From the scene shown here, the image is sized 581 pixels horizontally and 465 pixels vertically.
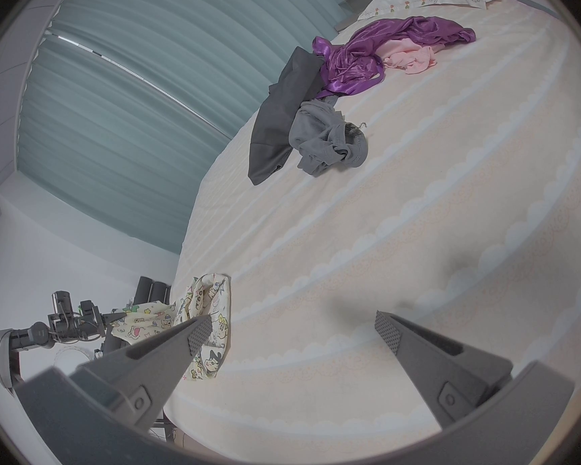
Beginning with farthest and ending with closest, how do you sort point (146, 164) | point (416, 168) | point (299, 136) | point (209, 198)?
point (146, 164) > point (209, 198) > point (299, 136) > point (416, 168)

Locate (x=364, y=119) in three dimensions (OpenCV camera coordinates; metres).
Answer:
(0.118, -0.178, 0.234)

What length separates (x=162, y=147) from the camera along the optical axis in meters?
1.21

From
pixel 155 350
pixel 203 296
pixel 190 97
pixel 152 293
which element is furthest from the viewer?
pixel 152 293

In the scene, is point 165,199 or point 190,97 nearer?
point 190,97

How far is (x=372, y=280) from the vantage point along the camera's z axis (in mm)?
143

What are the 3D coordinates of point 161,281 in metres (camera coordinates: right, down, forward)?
(-1.552, 0.590, 1.756)

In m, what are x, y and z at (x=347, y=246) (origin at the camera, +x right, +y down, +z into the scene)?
(0.059, 0.015, 0.176)

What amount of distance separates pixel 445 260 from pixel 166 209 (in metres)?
2.18

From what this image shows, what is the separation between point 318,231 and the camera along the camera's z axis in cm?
21.5

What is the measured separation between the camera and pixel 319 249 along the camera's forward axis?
20.2 centimetres

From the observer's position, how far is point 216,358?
23.4 centimetres

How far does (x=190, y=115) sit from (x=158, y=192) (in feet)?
2.84

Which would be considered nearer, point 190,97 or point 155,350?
point 155,350

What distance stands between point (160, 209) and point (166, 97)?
1161mm

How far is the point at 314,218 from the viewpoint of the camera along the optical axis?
228mm

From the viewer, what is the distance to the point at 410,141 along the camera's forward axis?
16.3 cm

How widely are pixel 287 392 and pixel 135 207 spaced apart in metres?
2.22

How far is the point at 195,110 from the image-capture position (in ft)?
3.58

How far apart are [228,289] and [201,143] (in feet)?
4.82

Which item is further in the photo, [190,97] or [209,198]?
[190,97]

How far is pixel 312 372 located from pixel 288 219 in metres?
0.20

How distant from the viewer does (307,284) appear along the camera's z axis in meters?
0.19
